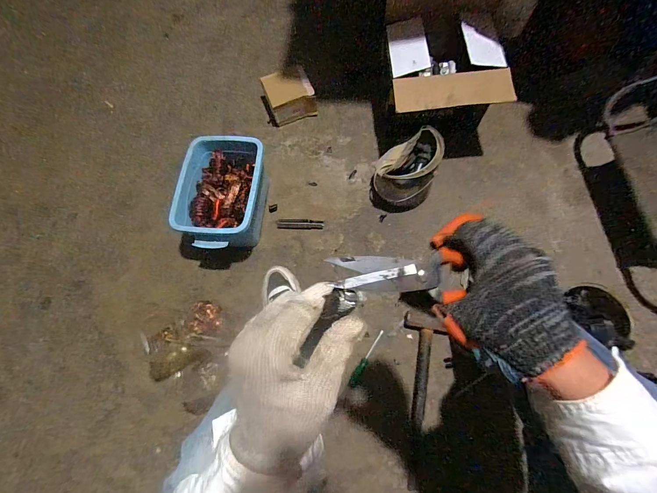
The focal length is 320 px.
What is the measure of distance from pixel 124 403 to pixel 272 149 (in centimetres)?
76.5

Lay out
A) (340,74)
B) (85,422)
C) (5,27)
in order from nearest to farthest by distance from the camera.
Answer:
(85,422), (340,74), (5,27)

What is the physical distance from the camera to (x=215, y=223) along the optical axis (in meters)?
0.78

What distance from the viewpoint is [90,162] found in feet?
3.30

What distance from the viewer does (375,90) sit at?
0.94m

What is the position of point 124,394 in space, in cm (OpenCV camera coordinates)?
(-49.1, 35.6, 76.0)

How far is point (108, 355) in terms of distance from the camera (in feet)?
2.60

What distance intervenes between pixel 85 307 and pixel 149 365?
0.26m

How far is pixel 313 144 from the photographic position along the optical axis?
947 millimetres

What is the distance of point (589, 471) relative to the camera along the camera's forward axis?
0.24m

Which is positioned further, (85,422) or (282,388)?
(85,422)

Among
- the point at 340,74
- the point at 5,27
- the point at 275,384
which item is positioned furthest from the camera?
the point at 5,27

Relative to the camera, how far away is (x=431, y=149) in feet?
2.57

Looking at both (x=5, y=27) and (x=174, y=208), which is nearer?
(x=174, y=208)

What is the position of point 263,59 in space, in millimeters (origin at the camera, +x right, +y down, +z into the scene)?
(-219, -628, 1060)

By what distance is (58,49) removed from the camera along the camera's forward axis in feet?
3.98

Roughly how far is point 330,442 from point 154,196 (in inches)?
32.05

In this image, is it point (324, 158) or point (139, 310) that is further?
point (324, 158)

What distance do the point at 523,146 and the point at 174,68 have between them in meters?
1.14

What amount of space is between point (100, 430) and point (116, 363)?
14.8 cm

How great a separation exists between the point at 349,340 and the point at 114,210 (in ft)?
3.23

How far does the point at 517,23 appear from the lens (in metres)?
0.72

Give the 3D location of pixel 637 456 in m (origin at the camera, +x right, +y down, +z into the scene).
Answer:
(0.211, 0.143, 0.215)
